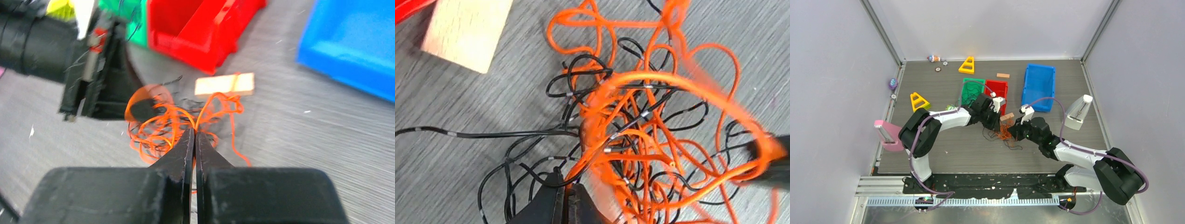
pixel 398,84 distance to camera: 12.9 centimeters
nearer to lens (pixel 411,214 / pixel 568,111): pixel 411,214
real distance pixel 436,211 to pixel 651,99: 10.8 centimeters
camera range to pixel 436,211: 14.2 centimeters
